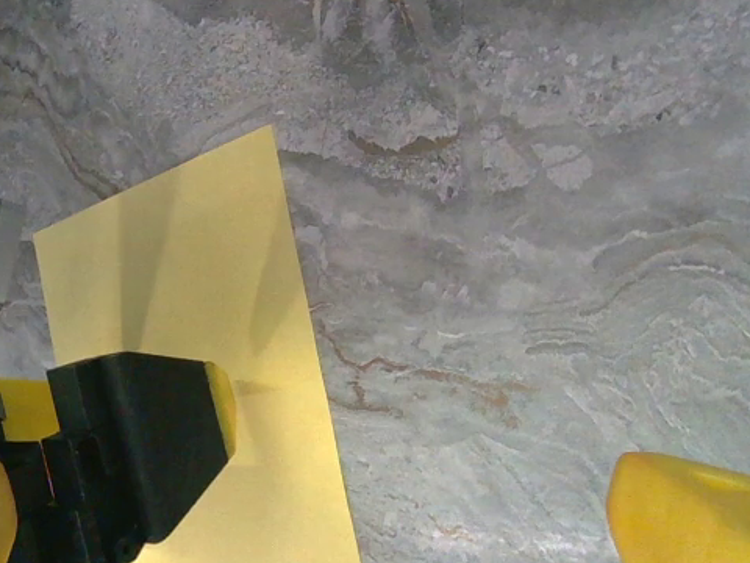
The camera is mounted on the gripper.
the paper at (x=180, y=266) along-axis offset from the gripper tips ... 6.9 inches.
lateral move to align with the paper at (x=180, y=266) ... Left 2.2 inches.
